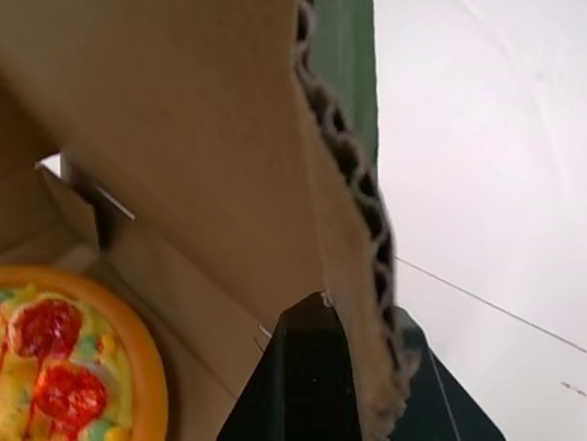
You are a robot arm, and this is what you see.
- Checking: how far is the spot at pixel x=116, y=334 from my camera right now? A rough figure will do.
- 256mm
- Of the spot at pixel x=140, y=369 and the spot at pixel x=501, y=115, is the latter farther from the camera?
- Yep
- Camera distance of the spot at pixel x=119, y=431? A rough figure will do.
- 226mm
